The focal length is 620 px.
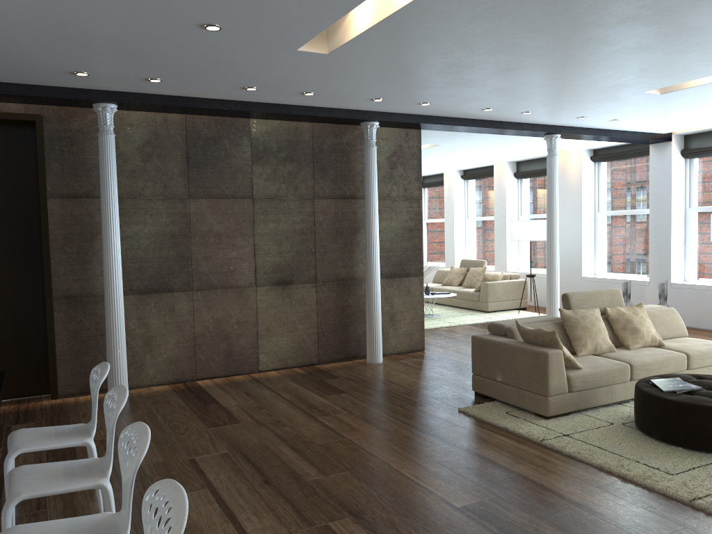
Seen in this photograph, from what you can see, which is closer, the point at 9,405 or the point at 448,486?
the point at 448,486

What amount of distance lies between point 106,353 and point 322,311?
8.13ft

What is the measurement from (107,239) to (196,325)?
1.35 m

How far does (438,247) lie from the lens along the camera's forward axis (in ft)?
52.3

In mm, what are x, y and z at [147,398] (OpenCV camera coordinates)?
(-2068, 1304, 6103)

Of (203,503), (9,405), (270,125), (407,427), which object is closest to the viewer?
(203,503)

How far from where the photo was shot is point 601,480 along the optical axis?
3894 mm

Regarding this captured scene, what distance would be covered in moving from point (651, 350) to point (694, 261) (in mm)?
4629

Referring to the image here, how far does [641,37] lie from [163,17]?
11.2ft

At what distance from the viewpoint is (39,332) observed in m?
6.27

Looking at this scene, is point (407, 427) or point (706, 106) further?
point (706, 106)

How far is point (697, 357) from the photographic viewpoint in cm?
591

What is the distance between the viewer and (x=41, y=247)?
246 inches

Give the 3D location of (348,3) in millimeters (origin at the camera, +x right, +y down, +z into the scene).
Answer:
(-44, -1606, 3753)

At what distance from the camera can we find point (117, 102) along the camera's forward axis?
5919mm

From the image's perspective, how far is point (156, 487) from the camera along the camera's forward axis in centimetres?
199

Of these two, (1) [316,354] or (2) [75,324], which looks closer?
(2) [75,324]

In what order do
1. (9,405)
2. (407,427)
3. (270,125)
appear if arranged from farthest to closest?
(270,125) > (9,405) > (407,427)

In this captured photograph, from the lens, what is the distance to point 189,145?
665 cm

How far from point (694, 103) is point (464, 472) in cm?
555

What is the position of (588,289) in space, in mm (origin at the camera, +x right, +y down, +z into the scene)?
(4233, 411, 11221)

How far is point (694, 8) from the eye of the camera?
3.99 metres

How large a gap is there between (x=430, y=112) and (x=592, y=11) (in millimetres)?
3397
